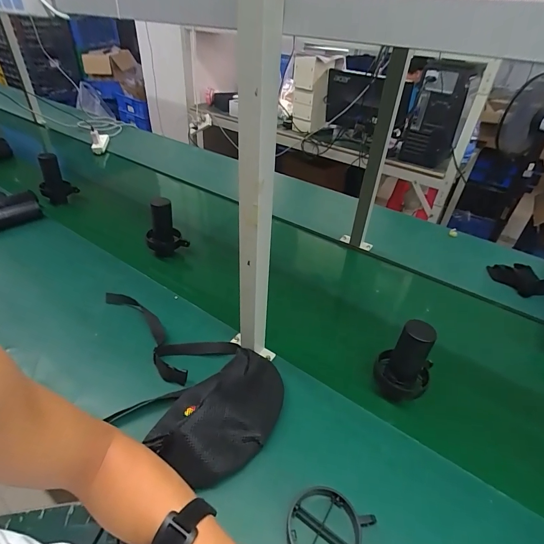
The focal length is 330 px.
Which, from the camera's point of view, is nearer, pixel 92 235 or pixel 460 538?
pixel 460 538

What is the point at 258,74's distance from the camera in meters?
0.361

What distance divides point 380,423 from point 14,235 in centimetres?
114.7

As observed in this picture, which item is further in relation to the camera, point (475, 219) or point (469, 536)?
point (475, 219)

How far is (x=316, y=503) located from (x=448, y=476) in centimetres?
22.5

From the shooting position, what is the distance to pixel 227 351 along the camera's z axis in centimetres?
70.4

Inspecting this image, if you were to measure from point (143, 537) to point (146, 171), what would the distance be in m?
1.577

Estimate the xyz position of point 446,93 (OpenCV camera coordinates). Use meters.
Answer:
(0.822, -0.839, 1.570)

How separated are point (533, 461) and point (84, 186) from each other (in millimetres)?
1538

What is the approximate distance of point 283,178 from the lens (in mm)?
1521

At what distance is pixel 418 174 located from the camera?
5.620ft

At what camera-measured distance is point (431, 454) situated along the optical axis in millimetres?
562

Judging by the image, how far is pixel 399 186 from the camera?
2.602 m

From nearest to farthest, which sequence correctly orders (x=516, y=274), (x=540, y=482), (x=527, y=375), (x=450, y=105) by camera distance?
(x=540, y=482) → (x=527, y=375) → (x=516, y=274) → (x=450, y=105)

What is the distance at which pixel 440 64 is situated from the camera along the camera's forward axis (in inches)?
63.56

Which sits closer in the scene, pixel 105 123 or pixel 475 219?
pixel 105 123

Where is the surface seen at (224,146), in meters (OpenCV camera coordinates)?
(-0.330, -0.882, 2.342)

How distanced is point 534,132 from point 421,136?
2.145 ft

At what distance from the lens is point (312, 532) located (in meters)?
0.471

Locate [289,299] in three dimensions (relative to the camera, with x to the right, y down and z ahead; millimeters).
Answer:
(46, 72, 870)

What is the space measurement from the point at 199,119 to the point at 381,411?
228.0 cm

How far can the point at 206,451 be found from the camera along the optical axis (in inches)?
19.83

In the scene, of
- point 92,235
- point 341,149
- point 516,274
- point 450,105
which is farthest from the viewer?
point 341,149
